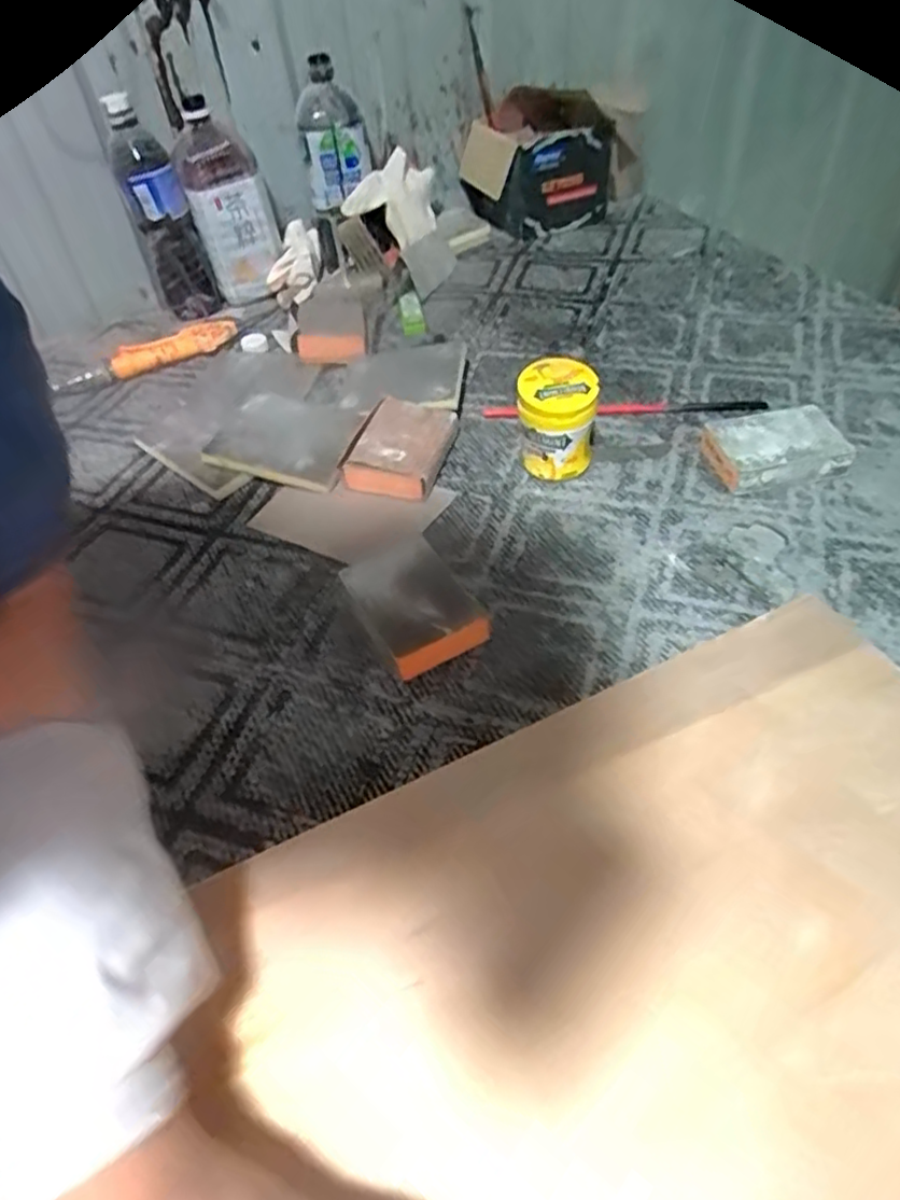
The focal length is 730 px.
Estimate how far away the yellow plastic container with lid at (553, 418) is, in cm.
60.8
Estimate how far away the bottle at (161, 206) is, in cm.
84.7
